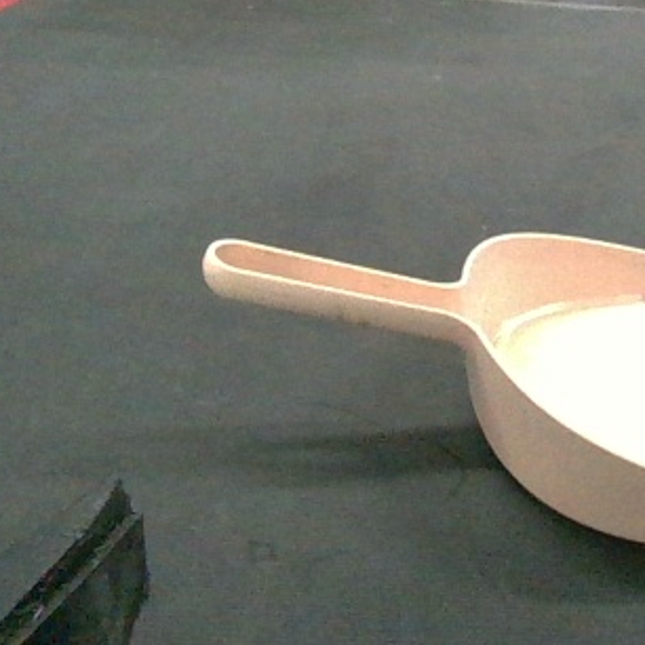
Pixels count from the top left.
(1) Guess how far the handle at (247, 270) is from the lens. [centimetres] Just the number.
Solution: 36.3
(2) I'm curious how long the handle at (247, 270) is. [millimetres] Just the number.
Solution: 118
